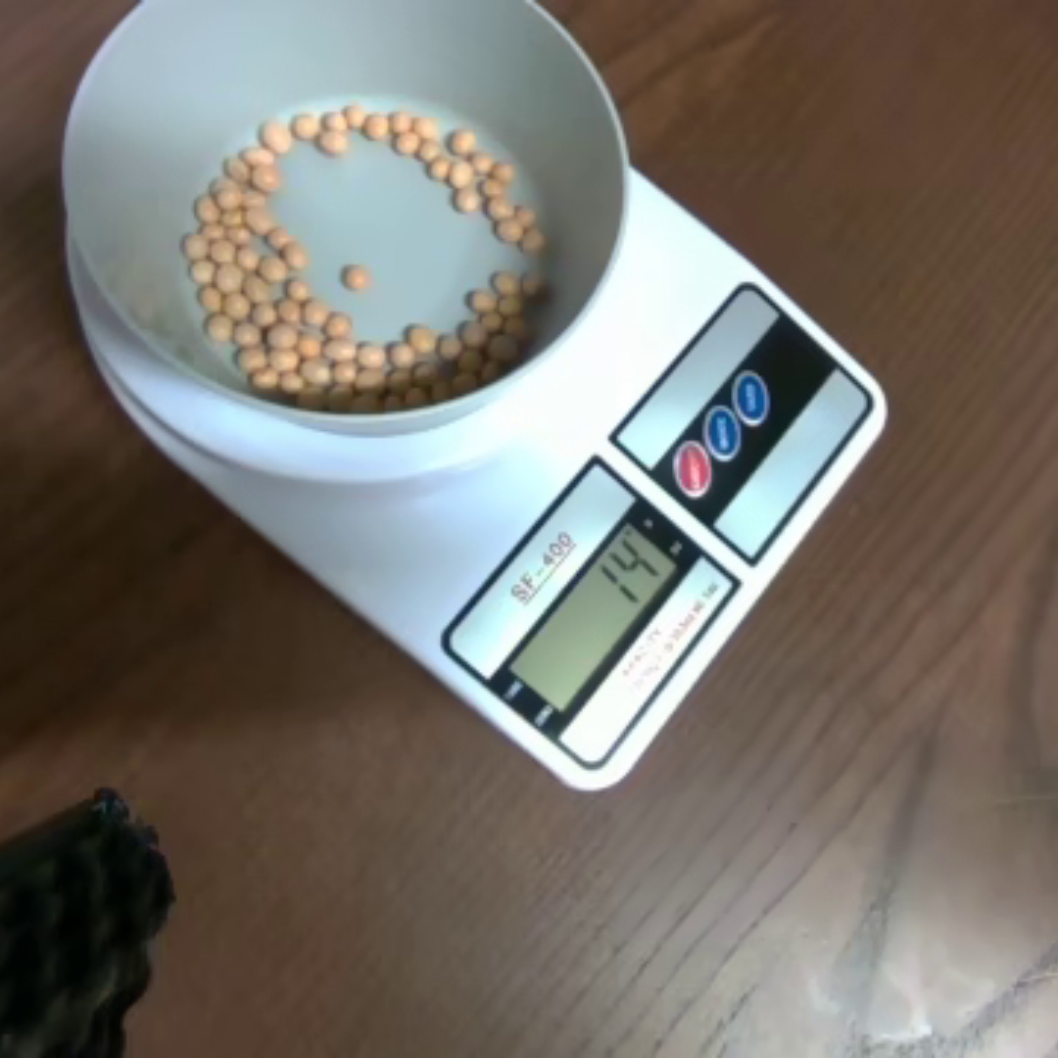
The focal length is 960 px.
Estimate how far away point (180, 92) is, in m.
0.23
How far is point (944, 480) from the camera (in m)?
0.31
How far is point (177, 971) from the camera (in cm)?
24.0
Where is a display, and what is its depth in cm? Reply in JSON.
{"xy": [627, 577], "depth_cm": 26.5}
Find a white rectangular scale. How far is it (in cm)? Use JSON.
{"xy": [562, 568], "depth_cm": 26.1}
